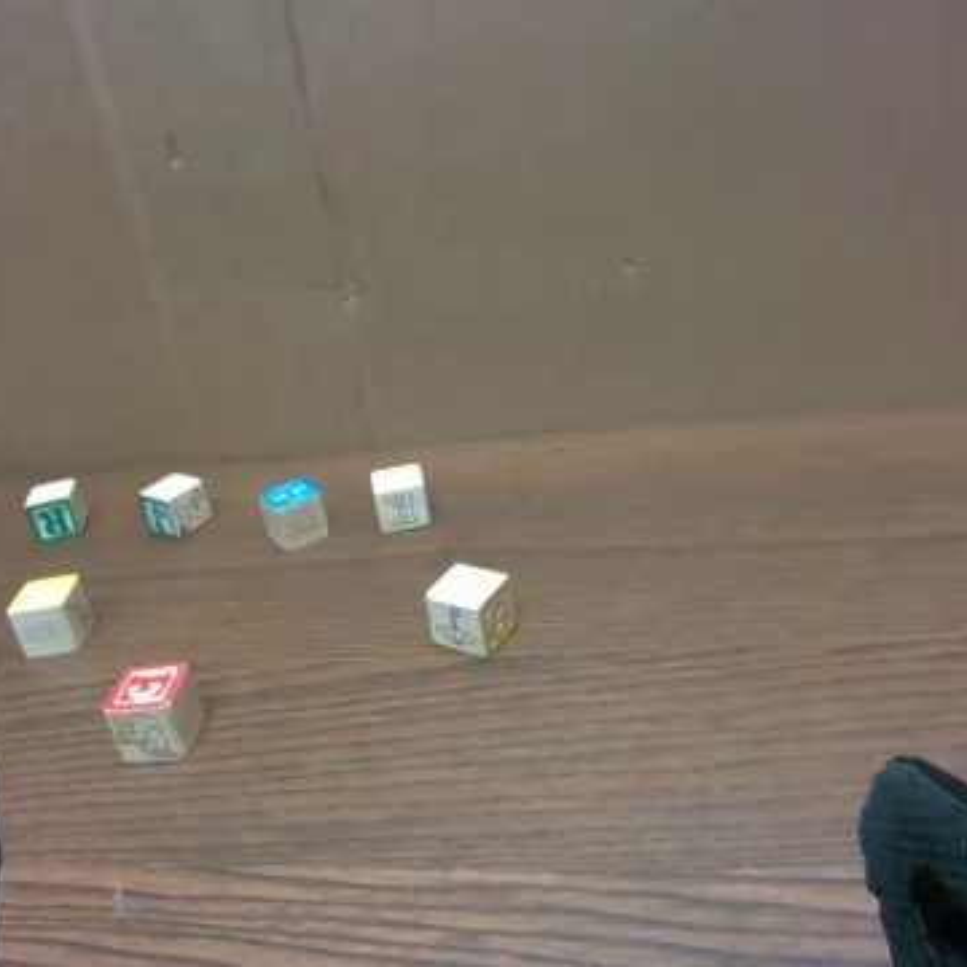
Is the red-faced cube located at <154, 697> narrow enough to grasp if the fingers open to 8 centimetres?
Options: No | Yes
Answer: Yes
Hey, in this wrist-cam shot, is the teal-faced cube located at <173, 500> down or up from the red-faced cube located at <154, 697>?
Options: up | down
Answer: up
would the teal-faced cube located at <173, 500> travel farther from the camera or closer to it on its way to the red-faced cube located at <154, 697>?
Options: farther | closer
Answer: closer
